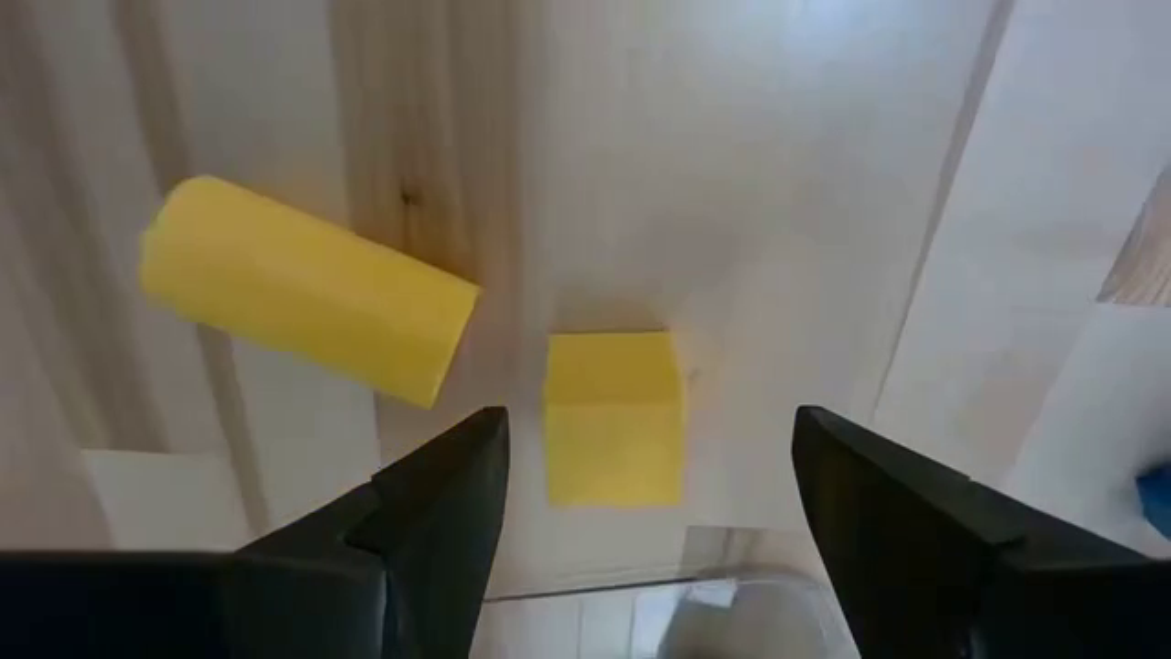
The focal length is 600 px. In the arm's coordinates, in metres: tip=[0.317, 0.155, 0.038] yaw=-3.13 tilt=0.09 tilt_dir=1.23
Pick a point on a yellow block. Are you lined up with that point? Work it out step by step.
Yellow block: pixel (266, 273)
Going straight down, the gripper lands at: (644, 377)
Error right in the image ≈ -0.075 m
Error up in the image ≈ 0.024 m
Image right, in the arm's axes = (cos(yaw), sin(yaw)) = (cos(-3.13), sin(-3.13)) = (-1.000, -0.012)
Image up, in the arm's axes = (-sin(yaw), cos(yaw)) = (0.012, -1.000)
Move = error right × image right + error up × image up = -0.075 × (-1.000, -0.012) + 0.024 × (0.012, -1.000) = (0.075, -0.023) m
New position = tip + move = (0.317, 0.155) + (0.075, -0.023) = (0.392, 0.132) m
Length of the move = √(0.075² + (-0.023)²) = 0.078 m
Lined up (within 0.02 m)? 0.078 ≥ 0.02, so no
